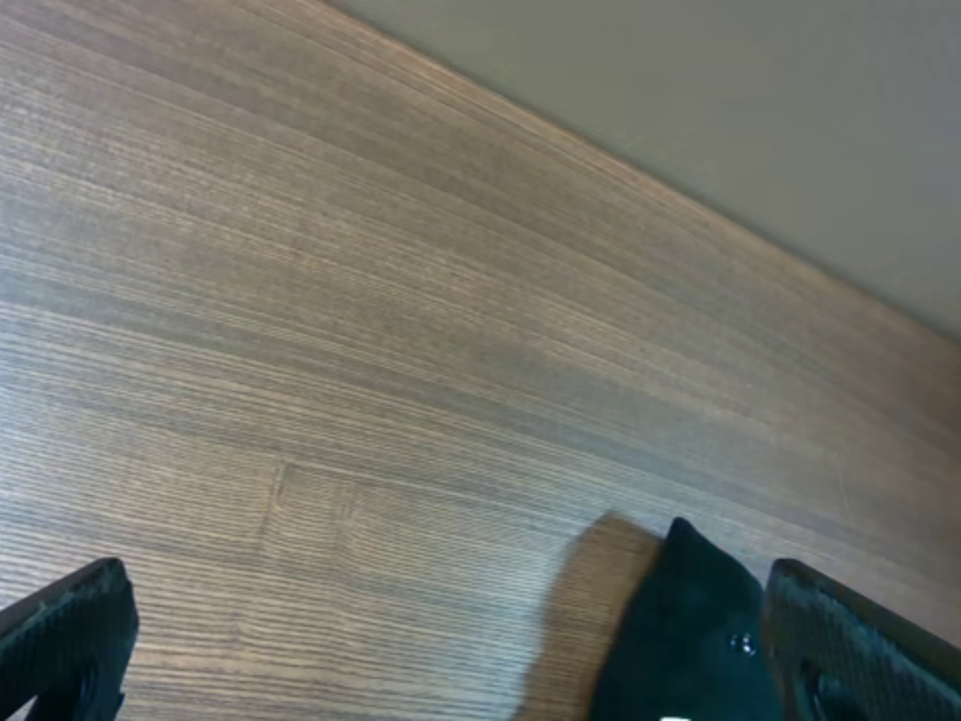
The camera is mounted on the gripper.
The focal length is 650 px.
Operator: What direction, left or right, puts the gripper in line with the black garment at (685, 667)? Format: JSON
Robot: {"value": "right"}
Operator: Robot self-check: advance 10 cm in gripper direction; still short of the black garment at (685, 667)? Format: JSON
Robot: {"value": true}
